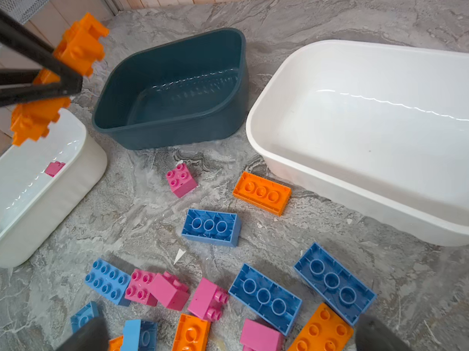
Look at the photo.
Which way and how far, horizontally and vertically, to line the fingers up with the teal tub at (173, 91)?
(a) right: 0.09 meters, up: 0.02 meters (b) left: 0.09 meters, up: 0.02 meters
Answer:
b
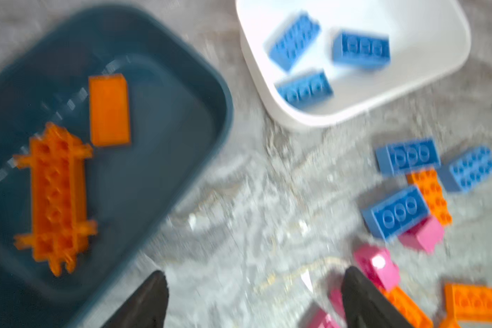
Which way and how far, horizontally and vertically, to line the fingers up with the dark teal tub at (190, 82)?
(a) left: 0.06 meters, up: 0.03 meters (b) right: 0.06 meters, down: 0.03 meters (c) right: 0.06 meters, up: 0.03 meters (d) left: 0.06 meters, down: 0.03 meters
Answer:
a
